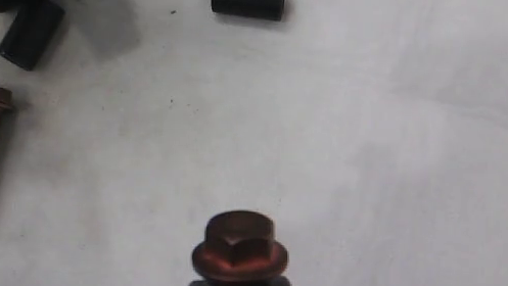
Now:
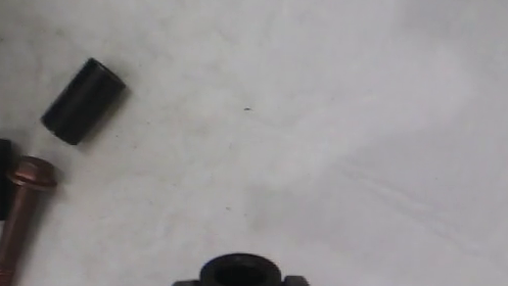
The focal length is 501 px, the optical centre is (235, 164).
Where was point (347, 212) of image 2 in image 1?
[276, 83]
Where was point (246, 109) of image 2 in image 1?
[172, 16]
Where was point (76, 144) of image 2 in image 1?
[30, 70]
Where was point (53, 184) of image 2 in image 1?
[14, 109]
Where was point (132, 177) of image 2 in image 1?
[83, 91]
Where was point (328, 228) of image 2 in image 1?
[263, 99]
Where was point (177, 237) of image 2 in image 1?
[131, 135]
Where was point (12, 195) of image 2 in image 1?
out of view
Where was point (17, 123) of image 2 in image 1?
out of view
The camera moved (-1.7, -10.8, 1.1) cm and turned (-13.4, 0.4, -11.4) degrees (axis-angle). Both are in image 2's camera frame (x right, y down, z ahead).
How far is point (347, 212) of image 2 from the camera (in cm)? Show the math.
Match in image 1: (276, 83)
Lens distortion: small
With the camera's turn undone = (276, 83) rotated by (13.4, -0.4, 11.4) degrees = (303, -33)
Disparity in y = -33 - 212 = -245 px
Pixels from centre = -33 - 164 = -197 px
Depth = (focal length × move down - pixels from centre × move ahead) / disparity = (501 × (-10.8) - (-197) × 1.1) / (-245) = (-5410.8 - (-216.7)) / (-245) = -5194.1 / (-245) = 21.2 cm
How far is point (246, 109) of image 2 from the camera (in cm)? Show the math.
Match in image 1: (172, 16)
Lens distortion: small
With the camera's turn undone = (172, 16) rotated by (13.4, -0.4, 11.4) degrees = (208, -135)
Disparity in y = -135 - 109 = -244 px
Pixels from centre = -135 - 164 = -299 px
Depth = (focal length × move down - pixels from centre × move ahead) / disparity = (501 × (-10.8) - (-299) × 1.1) / (-244) = (-5410.8 - (-328.9)) / (-244) = -5081.9 / (-244) = 20.8 cm
